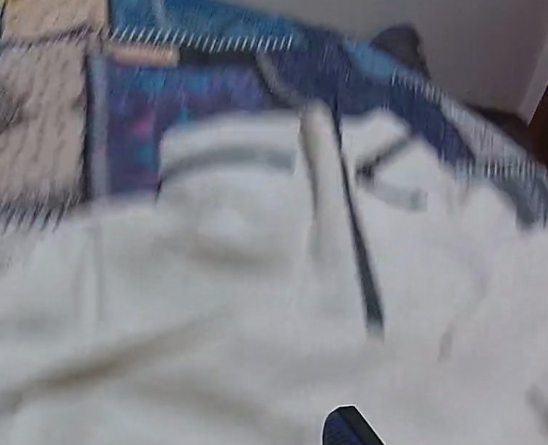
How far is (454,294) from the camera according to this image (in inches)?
10.50

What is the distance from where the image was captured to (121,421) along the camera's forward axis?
0.663 feet

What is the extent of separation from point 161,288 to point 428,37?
5.927 feet

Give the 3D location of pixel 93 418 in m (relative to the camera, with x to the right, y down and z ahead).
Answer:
(-0.089, 0.100, 0.199)

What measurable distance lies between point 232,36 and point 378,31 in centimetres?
127.9

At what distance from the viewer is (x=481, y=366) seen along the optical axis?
248mm

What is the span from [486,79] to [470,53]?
0.687 feet

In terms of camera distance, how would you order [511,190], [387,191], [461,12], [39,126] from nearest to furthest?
1. [387,191]
2. [39,126]
3. [511,190]
4. [461,12]

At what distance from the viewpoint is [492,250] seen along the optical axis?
0.928ft

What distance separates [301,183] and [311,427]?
0.14 meters

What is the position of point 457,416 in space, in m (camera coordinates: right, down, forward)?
(0.114, 0.105, 0.230)

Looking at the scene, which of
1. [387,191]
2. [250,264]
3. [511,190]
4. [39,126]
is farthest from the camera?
[511,190]

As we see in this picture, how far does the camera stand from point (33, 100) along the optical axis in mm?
368

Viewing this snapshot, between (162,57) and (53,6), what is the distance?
0.504ft

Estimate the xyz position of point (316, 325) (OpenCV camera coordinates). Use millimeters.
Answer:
(25, 56, 245)

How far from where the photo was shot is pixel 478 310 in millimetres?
265

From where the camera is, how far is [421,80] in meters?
0.51

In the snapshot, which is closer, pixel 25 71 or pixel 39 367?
pixel 39 367

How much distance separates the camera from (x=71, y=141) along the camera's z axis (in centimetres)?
35.8

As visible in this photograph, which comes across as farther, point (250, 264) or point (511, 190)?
point (511, 190)

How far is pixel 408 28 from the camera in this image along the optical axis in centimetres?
141.7

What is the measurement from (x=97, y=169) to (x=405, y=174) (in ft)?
0.78

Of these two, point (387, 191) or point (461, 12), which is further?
point (461, 12)
